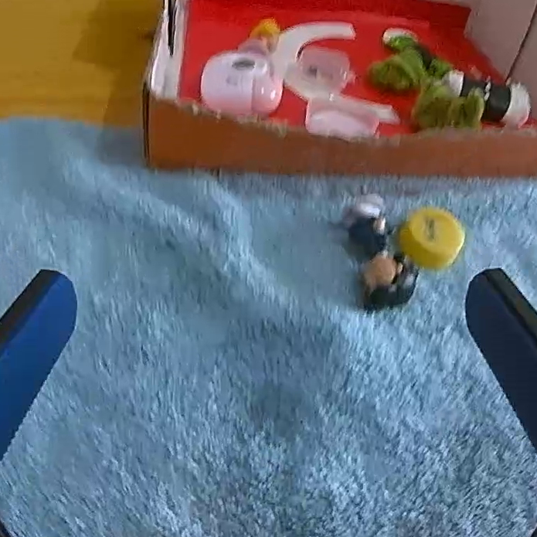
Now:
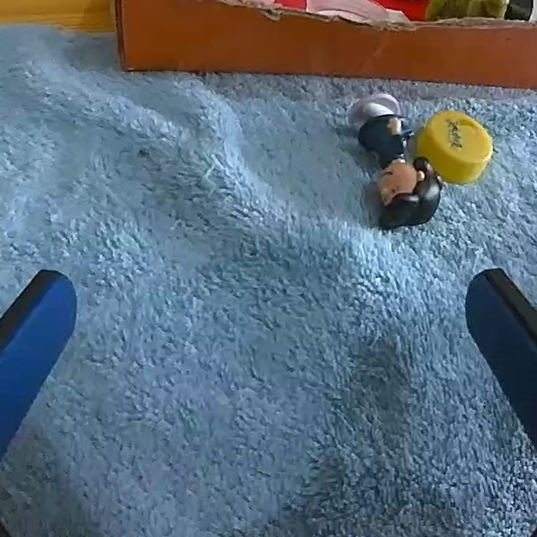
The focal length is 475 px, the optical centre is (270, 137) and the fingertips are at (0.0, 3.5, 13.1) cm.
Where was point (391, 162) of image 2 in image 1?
[375, 255]
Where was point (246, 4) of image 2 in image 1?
[256, 123]
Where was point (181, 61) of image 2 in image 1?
[198, 160]
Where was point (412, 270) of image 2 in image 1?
[391, 344]
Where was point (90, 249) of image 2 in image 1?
[129, 326]
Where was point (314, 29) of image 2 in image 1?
[313, 143]
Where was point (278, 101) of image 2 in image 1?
[282, 199]
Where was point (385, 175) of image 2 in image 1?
[370, 266]
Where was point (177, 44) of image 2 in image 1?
[195, 147]
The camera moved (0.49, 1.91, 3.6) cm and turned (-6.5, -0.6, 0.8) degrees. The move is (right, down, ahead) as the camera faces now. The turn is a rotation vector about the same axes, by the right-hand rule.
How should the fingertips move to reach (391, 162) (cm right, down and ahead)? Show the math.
Same point in image 1: (375, 255)
Lens distortion: too large to triangulate
Depth ~ 17.1 cm
Right of the camera = (x - centre x) * depth / focal length = (391 - 270) * 17.1 / 475 = 4.4 cm
Down from the camera = (y - centre y) * depth / focal length = (162 - 137) * 17.1 / 475 = 0.9 cm
From the fingertips = (right, down, depth) - fingertips = (4.4, 0.9, 17.1) - (0.0, 3.5, 13.1) = (4.4, -2.6, 4.0) cm
Between the fingers? no
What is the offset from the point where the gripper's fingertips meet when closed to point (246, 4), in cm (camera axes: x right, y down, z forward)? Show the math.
Same point in image 1: (256, 123)
Lens distortion: small
Without the rotation = (256, 123) rotated by (6.5, 0.6, -0.8) degrees = (260, 69)
Parallax in y = 69 - 4 = 65 px
Pixels from centre = 69 - 137 = -68 px
Depth = (focal length * move down - pixels from centre * move ahead) / parallax = (475 * 1.91 - (-68) * 3.6) / 65 = (907.25 - (-244.8)) / 65 = 1152.05 / 65 = 17.7 cm
Right of the camera = (x - centre x) * depth / focal length = (246 - 270) * 17.7 / 475 = -0.9 cm
Down from the camera = (y - centre y) * depth / focal length = (4 - 137) * 17.7 / 475 = -5.0 cm
From the fingertips = (right, down, depth) - fingertips = (-0.9, -5.0, 17.7) - (0.0, 3.5, 13.1) = (-0.9, -8.5, 4.6) cm
Between the fingers? no
